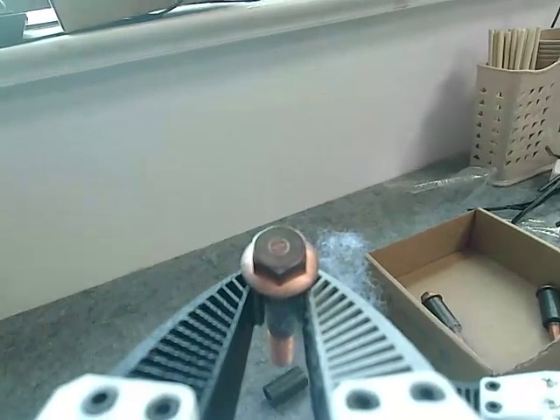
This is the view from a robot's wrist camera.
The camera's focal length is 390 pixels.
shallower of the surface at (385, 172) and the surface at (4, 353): the surface at (4, 353)
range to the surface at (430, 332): 12.4 inches
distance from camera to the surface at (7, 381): 14.4 inches
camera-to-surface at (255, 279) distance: 4.5 inches
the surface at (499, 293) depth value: 15.2 inches
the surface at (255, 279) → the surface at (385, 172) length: 20.5 inches
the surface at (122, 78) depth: 15.4 inches
